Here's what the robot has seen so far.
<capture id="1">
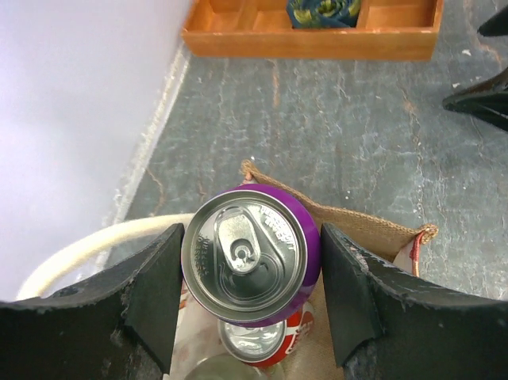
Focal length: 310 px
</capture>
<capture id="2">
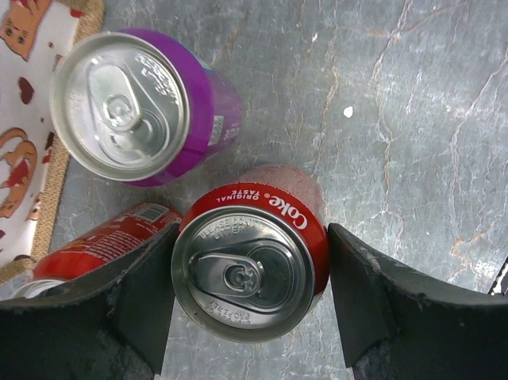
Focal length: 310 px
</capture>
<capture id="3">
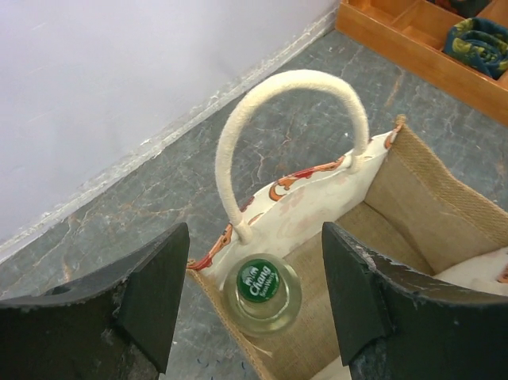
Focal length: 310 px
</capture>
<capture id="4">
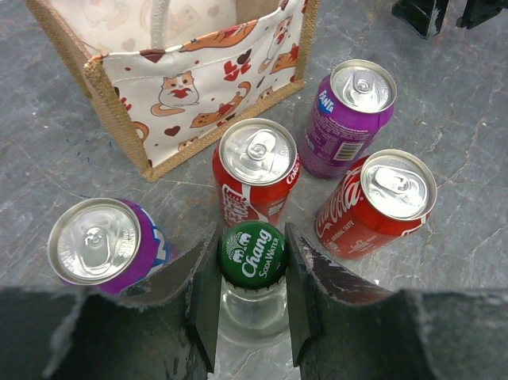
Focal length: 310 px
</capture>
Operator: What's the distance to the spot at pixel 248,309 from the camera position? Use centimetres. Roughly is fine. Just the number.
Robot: 12
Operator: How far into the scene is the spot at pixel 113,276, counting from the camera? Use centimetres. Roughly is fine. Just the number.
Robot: 18
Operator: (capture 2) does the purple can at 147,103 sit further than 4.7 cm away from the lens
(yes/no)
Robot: Yes.
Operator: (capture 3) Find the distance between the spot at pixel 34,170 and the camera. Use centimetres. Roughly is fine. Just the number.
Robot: 34
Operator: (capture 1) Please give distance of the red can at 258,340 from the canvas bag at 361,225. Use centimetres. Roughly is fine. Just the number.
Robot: 11
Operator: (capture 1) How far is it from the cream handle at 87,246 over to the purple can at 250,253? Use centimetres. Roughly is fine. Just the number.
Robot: 8
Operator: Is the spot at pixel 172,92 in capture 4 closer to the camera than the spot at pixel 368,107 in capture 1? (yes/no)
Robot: Yes.
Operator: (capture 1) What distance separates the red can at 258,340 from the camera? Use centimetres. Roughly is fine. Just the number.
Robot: 23
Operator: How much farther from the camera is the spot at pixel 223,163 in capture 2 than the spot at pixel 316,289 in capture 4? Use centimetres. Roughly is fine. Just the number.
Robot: 16
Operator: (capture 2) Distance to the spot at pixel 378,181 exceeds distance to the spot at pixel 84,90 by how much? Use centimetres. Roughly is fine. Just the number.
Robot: 11
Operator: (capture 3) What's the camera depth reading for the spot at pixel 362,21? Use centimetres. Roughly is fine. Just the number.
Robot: 48
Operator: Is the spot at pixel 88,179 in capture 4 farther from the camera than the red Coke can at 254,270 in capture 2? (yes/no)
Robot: Yes.
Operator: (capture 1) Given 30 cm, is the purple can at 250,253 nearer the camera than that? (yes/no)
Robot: Yes.
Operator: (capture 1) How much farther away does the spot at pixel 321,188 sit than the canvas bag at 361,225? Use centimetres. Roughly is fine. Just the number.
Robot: 16
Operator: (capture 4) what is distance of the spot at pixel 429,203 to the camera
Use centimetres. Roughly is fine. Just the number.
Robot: 21
